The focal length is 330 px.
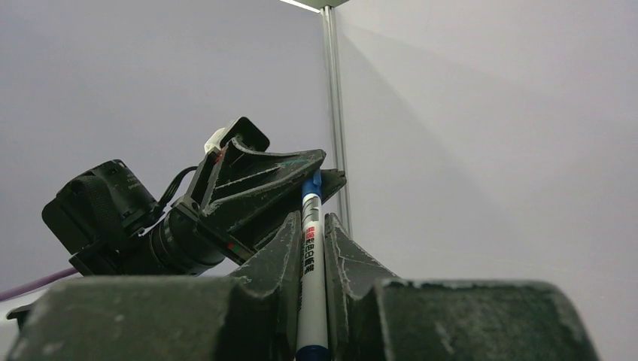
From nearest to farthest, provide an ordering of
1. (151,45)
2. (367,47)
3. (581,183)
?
1. (581,183)
2. (151,45)
3. (367,47)

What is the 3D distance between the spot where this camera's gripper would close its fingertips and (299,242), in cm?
3.7

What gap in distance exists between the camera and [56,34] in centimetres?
55.4

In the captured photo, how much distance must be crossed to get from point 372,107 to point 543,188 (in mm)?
452

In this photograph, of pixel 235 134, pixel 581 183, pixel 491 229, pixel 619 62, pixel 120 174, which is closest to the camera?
pixel 120 174

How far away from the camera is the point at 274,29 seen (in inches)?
33.33

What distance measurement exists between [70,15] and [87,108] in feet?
0.533

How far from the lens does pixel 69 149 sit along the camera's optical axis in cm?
56.3

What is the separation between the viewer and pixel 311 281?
0.338 feet

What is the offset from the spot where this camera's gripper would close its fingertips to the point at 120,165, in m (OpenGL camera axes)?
(-0.163, 0.031, -0.121)

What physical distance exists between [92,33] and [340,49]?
0.614 metres

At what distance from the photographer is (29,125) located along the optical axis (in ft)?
1.737

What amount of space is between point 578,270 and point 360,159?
553mm

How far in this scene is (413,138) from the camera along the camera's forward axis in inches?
32.39

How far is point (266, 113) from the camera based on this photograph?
0.828m

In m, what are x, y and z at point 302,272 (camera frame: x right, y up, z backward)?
(-0.005, -0.031, -0.110)

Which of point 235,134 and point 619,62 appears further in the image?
point 619,62

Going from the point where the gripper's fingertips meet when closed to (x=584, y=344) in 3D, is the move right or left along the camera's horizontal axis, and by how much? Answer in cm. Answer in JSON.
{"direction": "right", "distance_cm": 2.6}

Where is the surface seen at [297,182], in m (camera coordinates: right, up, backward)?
(-0.012, 0.000, -0.189)

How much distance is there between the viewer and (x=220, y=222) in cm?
20.0

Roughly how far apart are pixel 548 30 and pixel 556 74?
0.270ft

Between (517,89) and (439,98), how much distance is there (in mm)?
166

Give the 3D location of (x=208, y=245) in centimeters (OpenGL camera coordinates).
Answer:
(-7.8, -4.6, -23.2)

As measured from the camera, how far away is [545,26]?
601 millimetres

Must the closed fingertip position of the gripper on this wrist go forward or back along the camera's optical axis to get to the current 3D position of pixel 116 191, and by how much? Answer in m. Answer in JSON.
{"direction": "forward", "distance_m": 0.104}

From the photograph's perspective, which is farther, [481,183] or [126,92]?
[481,183]

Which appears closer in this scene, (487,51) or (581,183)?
(581,183)
